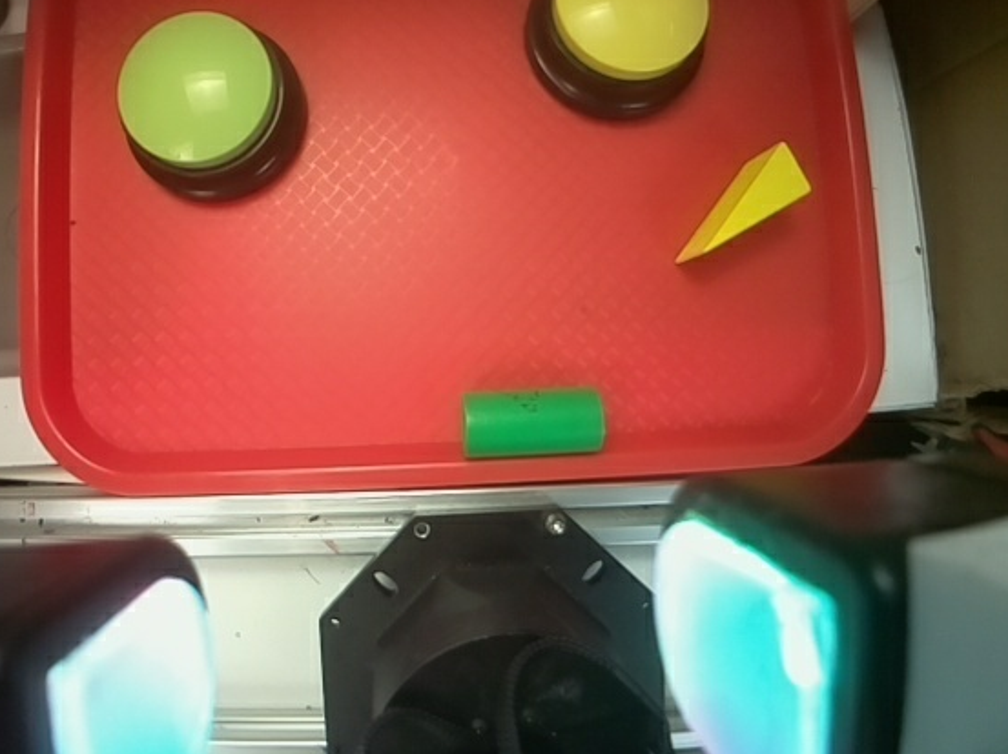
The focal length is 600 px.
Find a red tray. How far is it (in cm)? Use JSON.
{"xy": [400, 277], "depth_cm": 28.9}
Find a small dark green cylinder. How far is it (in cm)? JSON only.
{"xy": [533, 421], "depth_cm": 26.3}
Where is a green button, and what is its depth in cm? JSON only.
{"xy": [203, 101], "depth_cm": 25.3}
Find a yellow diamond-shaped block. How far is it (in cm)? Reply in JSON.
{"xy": [744, 204], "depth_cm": 27.1}
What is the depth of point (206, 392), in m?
0.285
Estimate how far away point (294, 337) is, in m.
0.287
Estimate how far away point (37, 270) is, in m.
0.270
